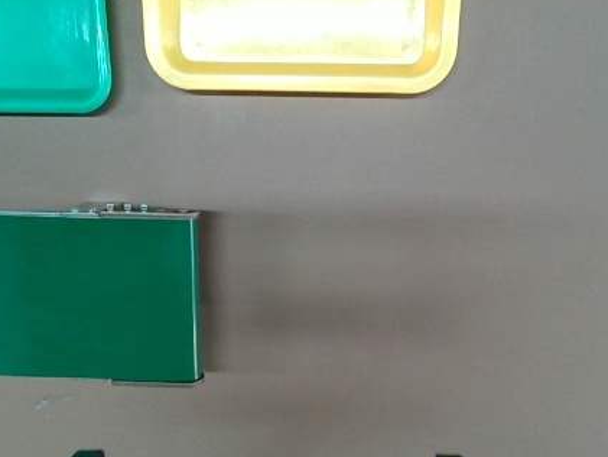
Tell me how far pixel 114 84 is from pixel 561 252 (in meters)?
0.45

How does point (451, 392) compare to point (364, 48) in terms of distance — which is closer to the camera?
point (364, 48)

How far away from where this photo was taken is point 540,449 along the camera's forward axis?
0.58 m

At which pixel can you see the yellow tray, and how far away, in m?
(302, 2), 0.501 m

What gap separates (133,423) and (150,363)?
0.13 metres

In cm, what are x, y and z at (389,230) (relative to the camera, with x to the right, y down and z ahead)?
(8.2, 0.3, 53.9)

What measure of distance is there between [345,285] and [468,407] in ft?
0.61

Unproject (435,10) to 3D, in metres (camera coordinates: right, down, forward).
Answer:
(0.113, -0.186, 0.488)

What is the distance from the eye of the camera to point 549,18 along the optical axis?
19.56 inches

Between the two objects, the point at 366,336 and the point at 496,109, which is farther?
the point at 366,336

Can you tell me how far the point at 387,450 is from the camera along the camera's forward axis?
58.7 centimetres

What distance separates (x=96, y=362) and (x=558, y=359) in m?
0.45

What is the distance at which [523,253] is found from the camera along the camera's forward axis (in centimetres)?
53.9

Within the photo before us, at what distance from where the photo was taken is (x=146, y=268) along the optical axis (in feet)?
1.58

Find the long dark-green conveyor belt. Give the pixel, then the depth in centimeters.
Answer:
(22, 294), 48.9 centimeters

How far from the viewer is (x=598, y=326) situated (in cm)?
55.2

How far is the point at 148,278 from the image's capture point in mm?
484

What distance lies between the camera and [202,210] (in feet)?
1.77

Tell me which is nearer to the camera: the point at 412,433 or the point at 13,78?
the point at 13,78
